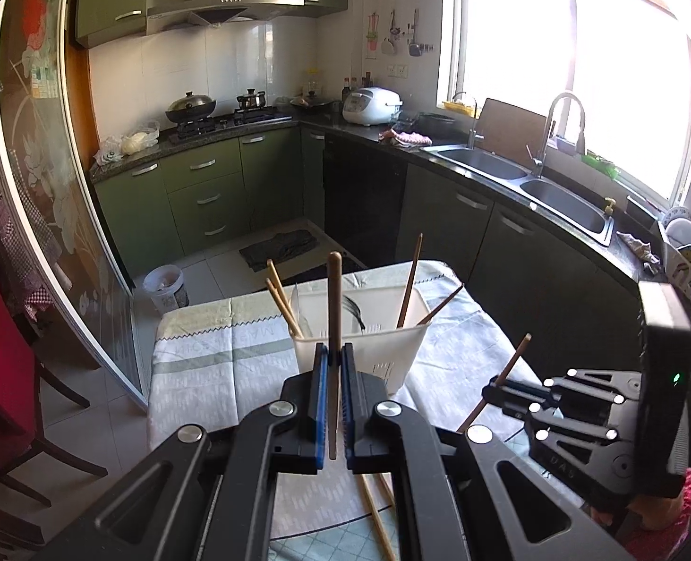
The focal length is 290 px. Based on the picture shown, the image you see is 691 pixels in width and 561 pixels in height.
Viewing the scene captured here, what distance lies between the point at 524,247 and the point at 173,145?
1696 millimetres

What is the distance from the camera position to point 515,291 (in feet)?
2.923

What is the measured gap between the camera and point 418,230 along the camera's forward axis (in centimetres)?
119.1

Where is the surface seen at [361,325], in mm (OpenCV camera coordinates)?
(18, 51, 330)

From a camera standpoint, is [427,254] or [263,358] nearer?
[263,358]

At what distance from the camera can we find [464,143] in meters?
1.273

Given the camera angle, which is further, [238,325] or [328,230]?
[328,230]

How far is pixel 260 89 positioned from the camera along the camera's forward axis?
5.803 feet

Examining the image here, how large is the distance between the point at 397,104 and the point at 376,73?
433 millimetres

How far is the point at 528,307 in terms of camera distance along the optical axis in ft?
2.826

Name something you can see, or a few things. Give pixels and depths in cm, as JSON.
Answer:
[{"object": "chopstick", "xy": [335, 302], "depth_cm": 11.4}]

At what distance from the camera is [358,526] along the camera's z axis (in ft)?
0.807

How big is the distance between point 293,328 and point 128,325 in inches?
56.00

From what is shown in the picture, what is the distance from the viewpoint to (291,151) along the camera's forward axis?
5.510ft

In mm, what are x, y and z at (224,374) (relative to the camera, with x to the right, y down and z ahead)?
(-182, 143, 398)

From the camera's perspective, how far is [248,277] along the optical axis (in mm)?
1673

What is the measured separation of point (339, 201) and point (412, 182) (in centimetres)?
58.9

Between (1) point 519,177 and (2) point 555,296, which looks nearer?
(2) point 555,296
